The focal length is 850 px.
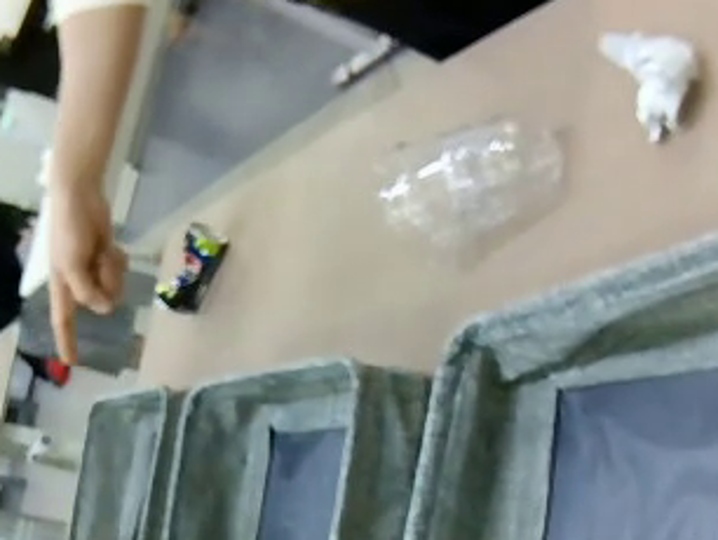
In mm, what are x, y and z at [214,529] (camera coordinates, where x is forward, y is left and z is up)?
(777, 135, -243)

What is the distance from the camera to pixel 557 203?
57.4 centimetres

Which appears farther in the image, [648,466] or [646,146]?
[646,146]

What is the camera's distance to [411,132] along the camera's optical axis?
76.4cm

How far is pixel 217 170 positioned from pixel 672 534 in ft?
11.795

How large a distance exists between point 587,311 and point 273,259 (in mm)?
547

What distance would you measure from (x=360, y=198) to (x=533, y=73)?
229mm

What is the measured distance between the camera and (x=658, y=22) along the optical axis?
0.536m

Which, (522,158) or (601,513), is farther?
(522,158)

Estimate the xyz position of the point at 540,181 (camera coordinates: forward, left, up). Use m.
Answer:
(0.574, -0.123, 0.061)

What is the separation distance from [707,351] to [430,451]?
16.8 centimetres

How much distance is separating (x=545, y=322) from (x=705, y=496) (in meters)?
0.125

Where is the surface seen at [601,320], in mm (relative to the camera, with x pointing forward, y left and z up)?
(429, -124, -23)

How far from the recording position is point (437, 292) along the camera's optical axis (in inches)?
25.96

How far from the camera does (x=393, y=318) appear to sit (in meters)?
0.702

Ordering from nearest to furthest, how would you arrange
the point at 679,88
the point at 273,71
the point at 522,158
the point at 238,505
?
the point at 679,88, the point at 522,158, the point at 238,505, the point at 273,71

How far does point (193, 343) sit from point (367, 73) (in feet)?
6.994

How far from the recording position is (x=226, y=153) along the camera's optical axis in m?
3.838

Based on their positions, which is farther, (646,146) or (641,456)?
(646,146)

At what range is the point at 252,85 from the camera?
3.838m

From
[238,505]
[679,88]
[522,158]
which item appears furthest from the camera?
[238,505]

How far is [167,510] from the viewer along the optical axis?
81.3 centimetres

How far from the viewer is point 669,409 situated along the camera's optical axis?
1.415 feet
